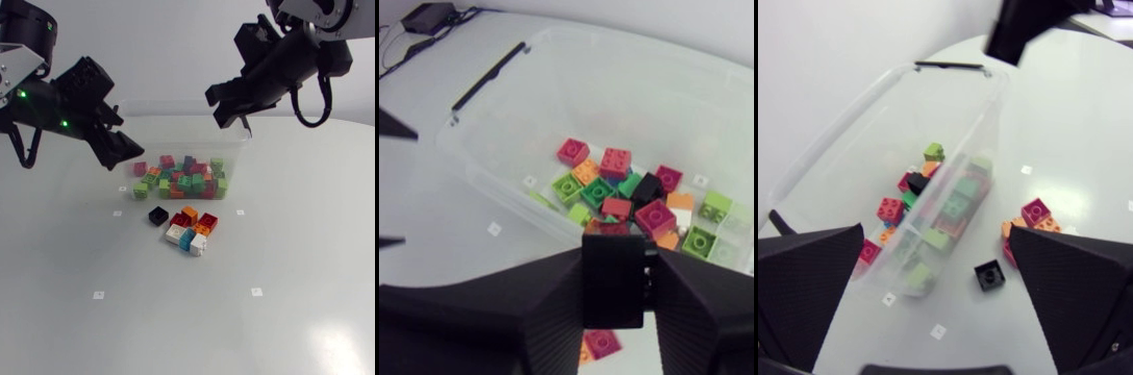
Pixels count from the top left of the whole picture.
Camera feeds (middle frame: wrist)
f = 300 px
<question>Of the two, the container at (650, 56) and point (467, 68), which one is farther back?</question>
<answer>Point (467, 68)</answer>
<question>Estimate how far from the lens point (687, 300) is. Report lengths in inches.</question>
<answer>About 2.3 inches</answer>
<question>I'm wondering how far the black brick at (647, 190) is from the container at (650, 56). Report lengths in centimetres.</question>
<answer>About 14.0 centimetres</answer>
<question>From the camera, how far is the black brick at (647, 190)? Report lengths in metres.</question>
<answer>About 0.317 metres</answer>
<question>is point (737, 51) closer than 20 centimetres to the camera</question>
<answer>No</answer>
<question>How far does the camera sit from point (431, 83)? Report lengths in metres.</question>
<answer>About 0.650 metres</answer>
